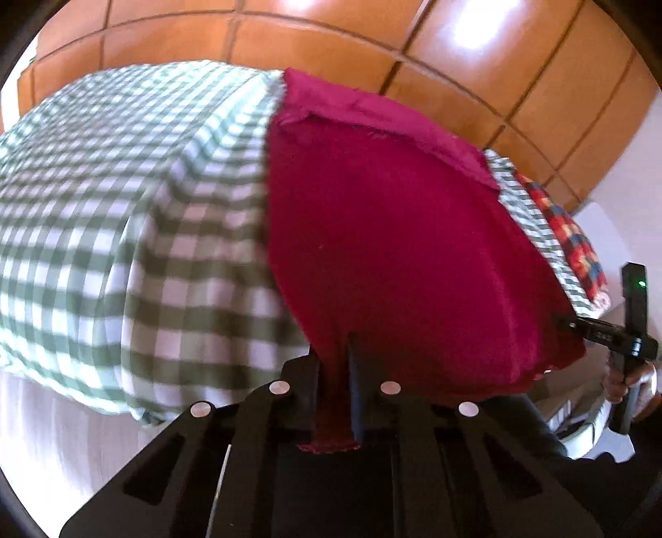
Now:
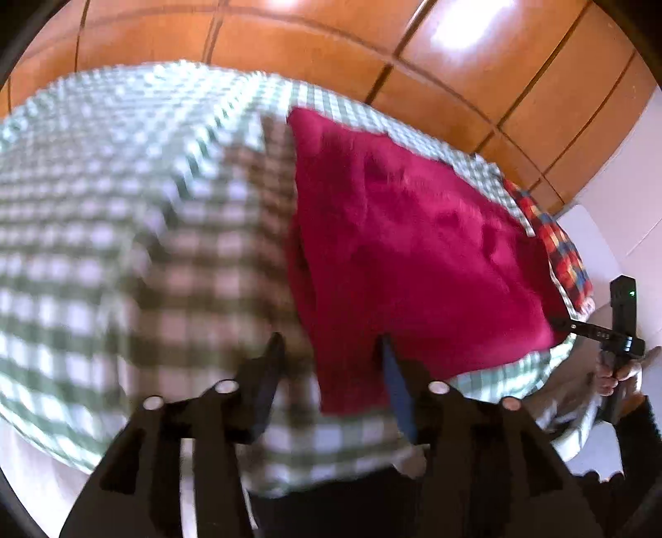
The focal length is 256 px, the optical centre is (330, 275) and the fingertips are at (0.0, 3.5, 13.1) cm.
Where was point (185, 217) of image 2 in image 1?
[194, 193]
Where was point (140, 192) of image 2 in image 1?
[156, 171]
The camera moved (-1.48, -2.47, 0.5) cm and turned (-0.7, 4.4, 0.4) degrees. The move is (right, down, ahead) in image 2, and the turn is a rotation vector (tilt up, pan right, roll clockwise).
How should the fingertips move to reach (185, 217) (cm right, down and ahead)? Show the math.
In image 1: (194, 193)
Lens distortion: too large to triangulate
Depth ≈ 15.6 cm
Right of the camera ≈ -10.2 cm
Down from the camera ≈ -4.1 cm
From the fingertips = (right, down, depth) - fingertips = (-10.2, -4.1, 15.6) - (0.0, 3.5, 13.1) = (-10.2, -7.6, 2.5) cm
Is that point where the fingertips would close? no
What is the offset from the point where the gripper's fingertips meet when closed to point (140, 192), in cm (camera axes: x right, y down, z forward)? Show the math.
In image 1: (156, 171)
Lens distortion: too large to triangulate
Depth ≈ 15.0 cm
Right of the camera ≈ -14.8 cm
Down from the camera ≈ -6.4 cm
From the fingertips = (right, down, depth) - fingertips = (-14.8, -6.4, 15.0) - (0.0, 3.5, 13.1) = (-14.8, -9.9, 1.9) cm
Is that point where the fingertips would close? no
